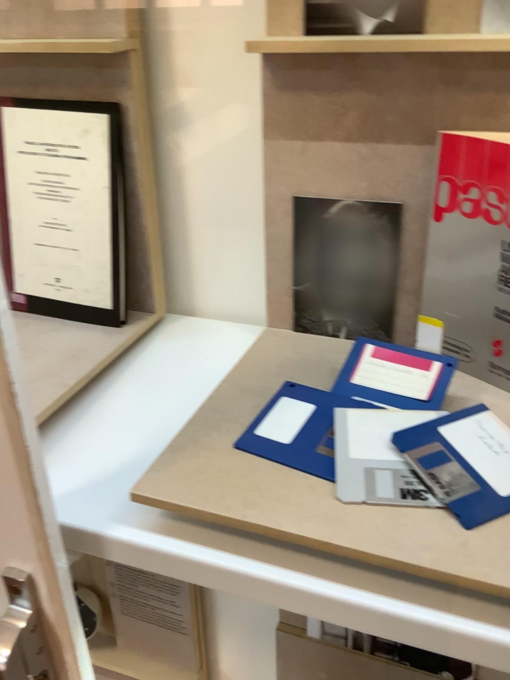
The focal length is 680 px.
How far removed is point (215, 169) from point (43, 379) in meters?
0.29

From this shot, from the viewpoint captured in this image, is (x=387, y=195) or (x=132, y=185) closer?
(x=387, y=195)

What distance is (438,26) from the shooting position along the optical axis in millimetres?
577

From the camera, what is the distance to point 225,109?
69cm

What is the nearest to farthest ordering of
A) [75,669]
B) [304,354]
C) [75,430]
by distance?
[75,669], [75,430], [304,354]

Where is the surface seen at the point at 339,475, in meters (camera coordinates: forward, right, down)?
(0.50, 0.06, 0.10)

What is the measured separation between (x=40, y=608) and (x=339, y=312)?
0.38m

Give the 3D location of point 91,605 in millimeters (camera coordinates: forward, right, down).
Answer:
(1113, -266, 432)

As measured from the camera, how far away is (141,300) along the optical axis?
77 centimetres

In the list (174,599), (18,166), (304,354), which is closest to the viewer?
(304,354)

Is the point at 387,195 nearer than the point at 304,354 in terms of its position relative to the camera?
Yes

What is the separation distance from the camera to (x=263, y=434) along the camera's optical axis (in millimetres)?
550

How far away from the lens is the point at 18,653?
0.51 metres

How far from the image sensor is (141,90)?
70 centimetres

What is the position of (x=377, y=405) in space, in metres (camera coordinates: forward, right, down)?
(0.56, 0.10, 0.05)

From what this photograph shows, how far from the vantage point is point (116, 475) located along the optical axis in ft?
1.88

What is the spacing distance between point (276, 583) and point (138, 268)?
0.40m

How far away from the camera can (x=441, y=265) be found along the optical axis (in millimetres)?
618

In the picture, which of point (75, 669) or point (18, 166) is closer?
point (75, 669)

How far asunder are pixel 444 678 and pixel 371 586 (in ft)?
1.91

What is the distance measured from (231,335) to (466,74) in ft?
1.16

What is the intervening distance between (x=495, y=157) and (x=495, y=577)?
1.04 feet

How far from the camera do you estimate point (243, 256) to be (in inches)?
30.5
